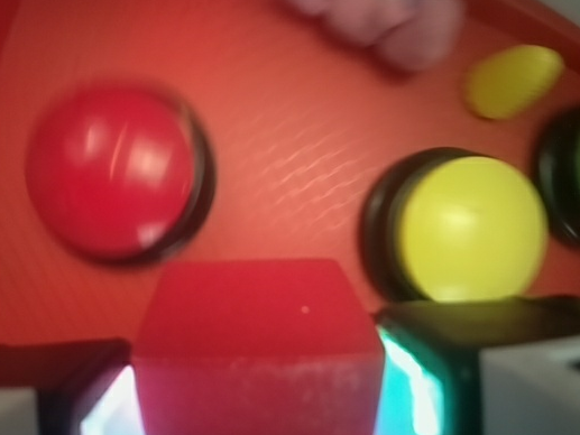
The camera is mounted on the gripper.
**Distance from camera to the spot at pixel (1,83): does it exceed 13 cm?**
Yes.

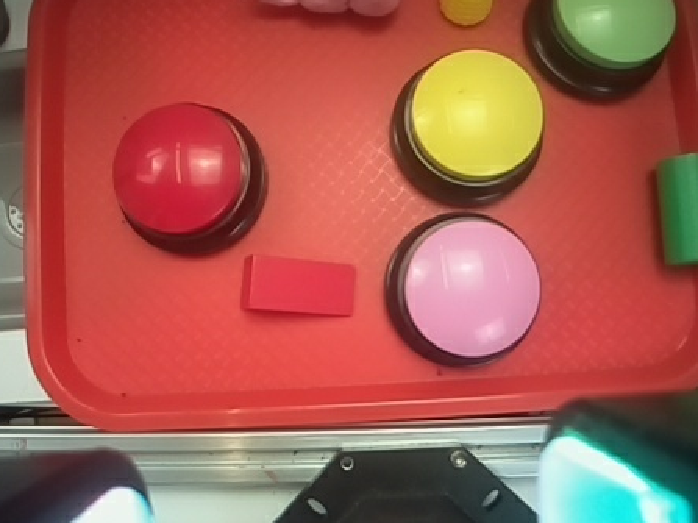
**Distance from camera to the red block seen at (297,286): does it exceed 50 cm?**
No.

